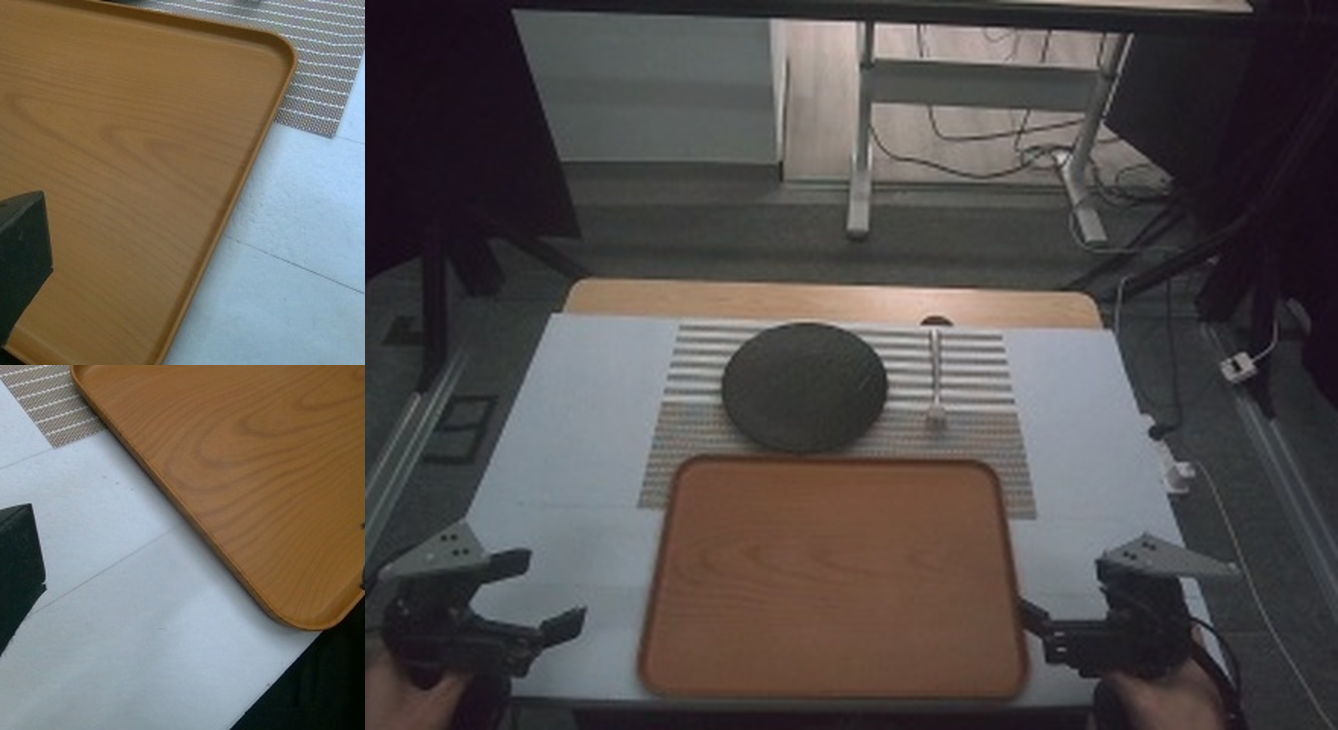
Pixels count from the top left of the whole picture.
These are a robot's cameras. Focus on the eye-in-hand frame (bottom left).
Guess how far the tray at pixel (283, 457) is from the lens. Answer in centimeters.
about 25.7 cm
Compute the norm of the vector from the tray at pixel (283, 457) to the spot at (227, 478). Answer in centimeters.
about 5.7 cm
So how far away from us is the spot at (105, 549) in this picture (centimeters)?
about 19.3 cm
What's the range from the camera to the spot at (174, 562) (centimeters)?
about 20.0 cm
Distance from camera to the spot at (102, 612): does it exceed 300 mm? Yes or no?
no
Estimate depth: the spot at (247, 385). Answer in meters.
about 0.288 m
